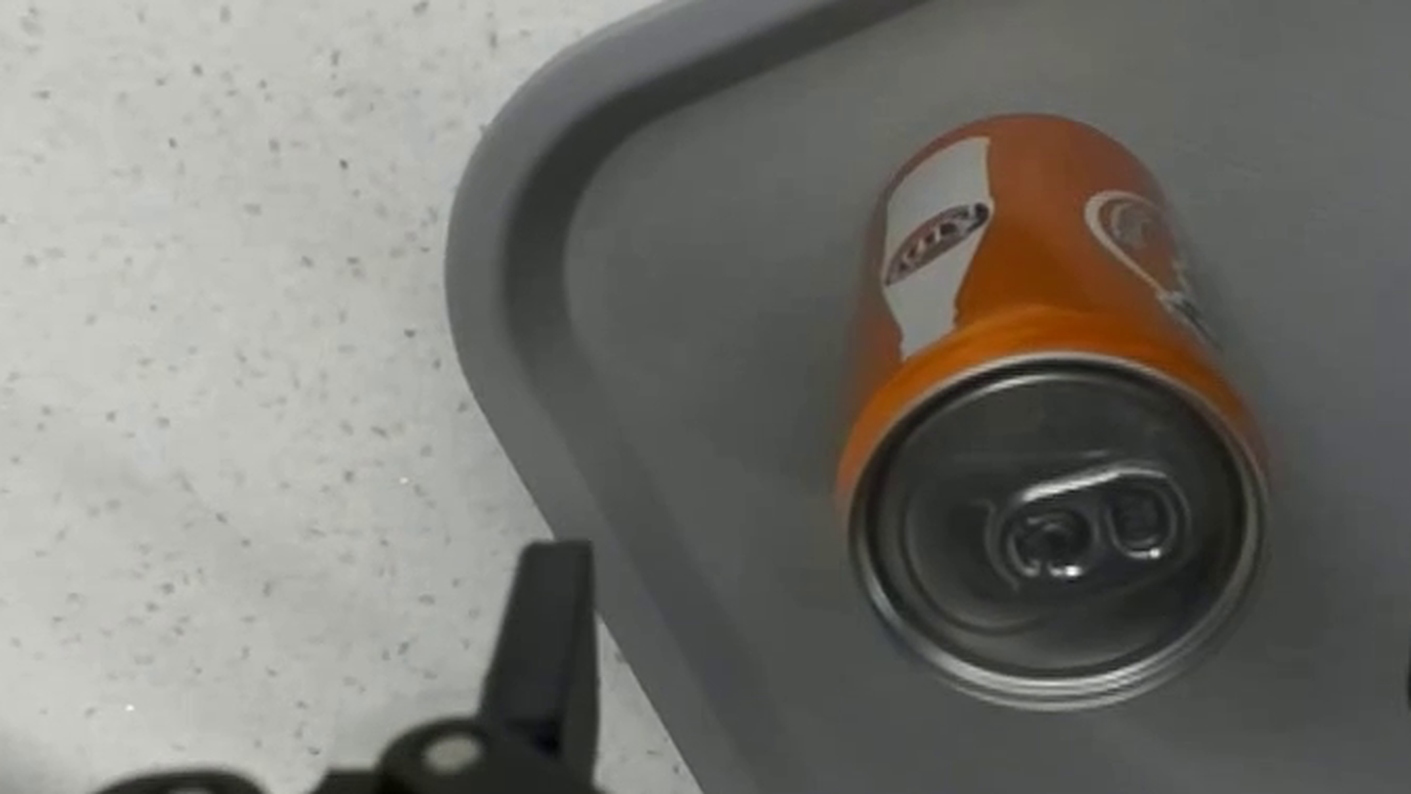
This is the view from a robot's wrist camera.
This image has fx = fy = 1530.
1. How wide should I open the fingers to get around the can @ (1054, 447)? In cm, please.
Approximately 5.2 cm.
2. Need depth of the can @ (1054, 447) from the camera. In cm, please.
Looks like 19.3 cm.
